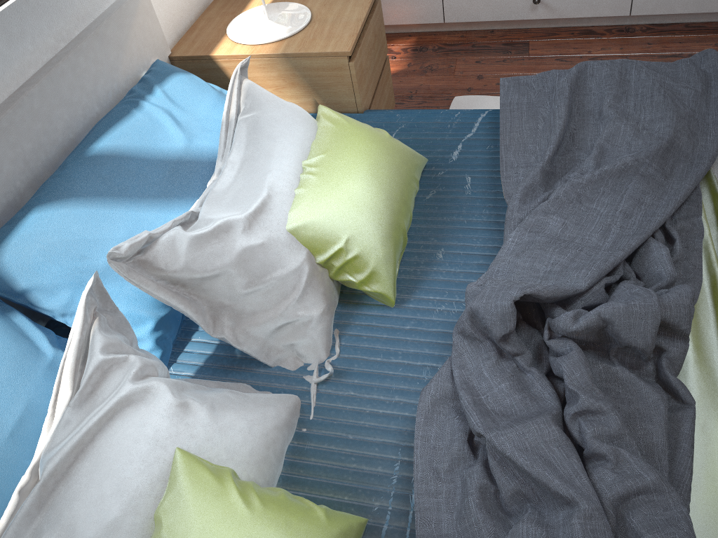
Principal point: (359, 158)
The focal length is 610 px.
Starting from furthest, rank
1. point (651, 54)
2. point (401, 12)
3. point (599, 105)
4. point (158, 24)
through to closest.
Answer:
point (401, 12) → point (651, 54) → point (158, 24) → point (599, 105)

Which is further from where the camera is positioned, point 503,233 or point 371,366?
point 503,233

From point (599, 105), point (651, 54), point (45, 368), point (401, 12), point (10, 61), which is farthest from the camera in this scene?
point (401, 12)

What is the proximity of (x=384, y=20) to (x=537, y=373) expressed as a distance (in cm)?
208

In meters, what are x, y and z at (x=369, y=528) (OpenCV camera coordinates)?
(0.02, 0.60, 0.98)

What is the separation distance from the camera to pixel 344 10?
1.98 m

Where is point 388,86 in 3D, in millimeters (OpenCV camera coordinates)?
(110, -264, 2253)

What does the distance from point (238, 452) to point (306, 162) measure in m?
0.63

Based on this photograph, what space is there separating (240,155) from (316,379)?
53 centimetres

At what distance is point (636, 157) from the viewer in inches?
51.6

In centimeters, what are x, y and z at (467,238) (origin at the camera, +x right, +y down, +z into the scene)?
(25, 19, 143)

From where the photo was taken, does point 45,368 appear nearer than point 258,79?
Yes

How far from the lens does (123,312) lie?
124 centimetres

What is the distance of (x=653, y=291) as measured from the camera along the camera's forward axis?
100 cm

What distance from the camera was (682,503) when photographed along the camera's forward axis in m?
0.84

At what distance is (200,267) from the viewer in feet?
3.81

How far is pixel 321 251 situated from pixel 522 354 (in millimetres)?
450

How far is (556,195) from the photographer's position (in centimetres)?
128

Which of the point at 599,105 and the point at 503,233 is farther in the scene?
the point at 599,105

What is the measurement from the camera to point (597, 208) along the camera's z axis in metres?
1.26

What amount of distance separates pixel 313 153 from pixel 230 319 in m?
0.42

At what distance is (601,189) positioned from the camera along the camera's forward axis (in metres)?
1.29

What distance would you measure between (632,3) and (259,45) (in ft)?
5.29
